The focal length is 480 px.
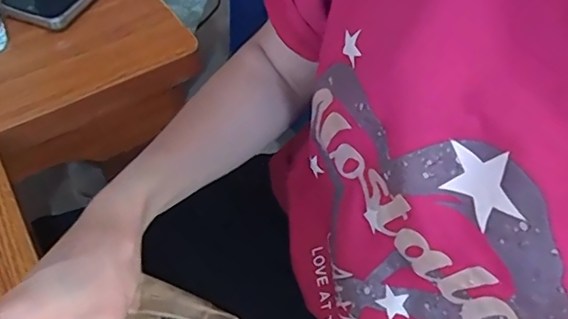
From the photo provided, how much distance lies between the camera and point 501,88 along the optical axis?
197mm

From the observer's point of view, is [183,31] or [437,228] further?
[183,31]

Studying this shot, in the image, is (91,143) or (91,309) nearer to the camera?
(91,309)

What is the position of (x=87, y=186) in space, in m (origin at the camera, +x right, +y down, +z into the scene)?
(-0.375, 0.051, 0.880)

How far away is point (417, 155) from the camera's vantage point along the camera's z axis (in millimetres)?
231

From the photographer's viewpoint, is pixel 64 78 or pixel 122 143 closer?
pixel 64 78

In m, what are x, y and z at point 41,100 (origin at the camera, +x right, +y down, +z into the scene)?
(-0.212, -0.052, 0.401)

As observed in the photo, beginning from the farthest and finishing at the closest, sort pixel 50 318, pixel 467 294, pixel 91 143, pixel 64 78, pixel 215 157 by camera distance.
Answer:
pixel 91 143 → pixel 64 78 → pixel 215 157 → pixel 467 294 → pixel 50 318

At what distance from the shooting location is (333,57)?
27.8 centimetres

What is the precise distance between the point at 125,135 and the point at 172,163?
20.5 centimetres

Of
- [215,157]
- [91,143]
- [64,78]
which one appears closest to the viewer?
[215,157]

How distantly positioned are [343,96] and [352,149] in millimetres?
33

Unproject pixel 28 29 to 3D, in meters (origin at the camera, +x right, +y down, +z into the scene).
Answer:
(-0.252, -0.128, 0.452)

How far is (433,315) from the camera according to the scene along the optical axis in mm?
279

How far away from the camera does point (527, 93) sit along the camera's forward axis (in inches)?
7.49

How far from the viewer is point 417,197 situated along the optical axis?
241 millimetres

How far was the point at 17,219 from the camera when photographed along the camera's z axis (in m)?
0.328

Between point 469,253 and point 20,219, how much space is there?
29.2 centimetres

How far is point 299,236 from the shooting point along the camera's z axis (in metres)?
0.390

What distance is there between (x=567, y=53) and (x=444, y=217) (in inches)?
3.44

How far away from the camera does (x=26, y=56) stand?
16.98 inches

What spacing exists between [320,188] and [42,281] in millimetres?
205

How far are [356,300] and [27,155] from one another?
1.024 feet
